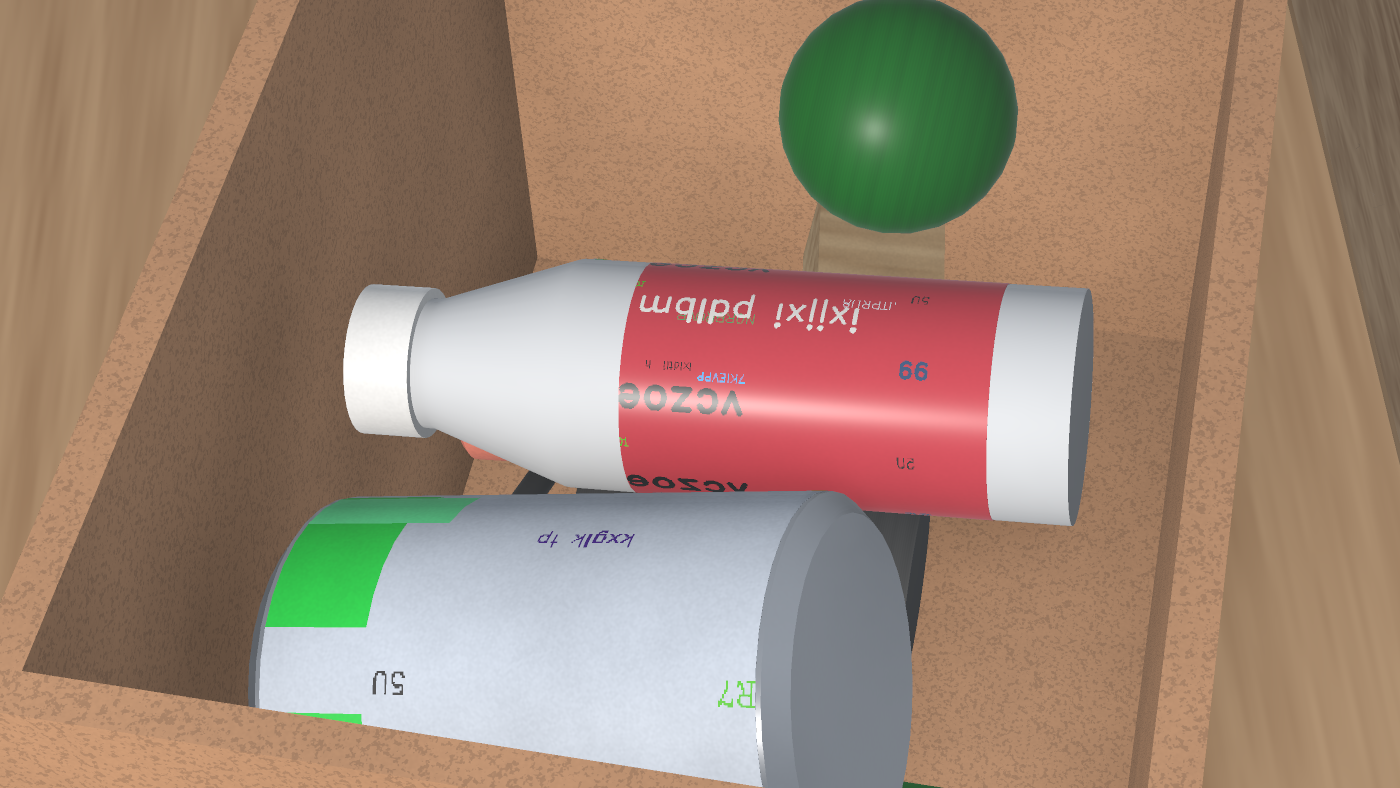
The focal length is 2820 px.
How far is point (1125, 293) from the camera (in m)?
0.766
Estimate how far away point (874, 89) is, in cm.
64.6
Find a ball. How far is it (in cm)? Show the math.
Position in the image: (898, 114)
Endpoints: (779, 116), (1017, 116)
Apparent span = 1017 − 779 = 238 px
Real span ≈ 5.6 cm
Distance from the camera = focal length × real span / apparent span = 2820 × 5.6 / 238 = 66.4 cm
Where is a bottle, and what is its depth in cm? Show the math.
Position in the image: (746, 383)
Endpoints: (344, 359), (1090, 407)
Apparent span = √((1090 − 344)² + (407 − 359)²) = 748 px
Real span ≈ 14.5 cm
Distance from the camera = focal length × real span / apparent span = 2820 × 14.5 / 748 = 54.7 cm
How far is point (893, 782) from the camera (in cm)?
54.0
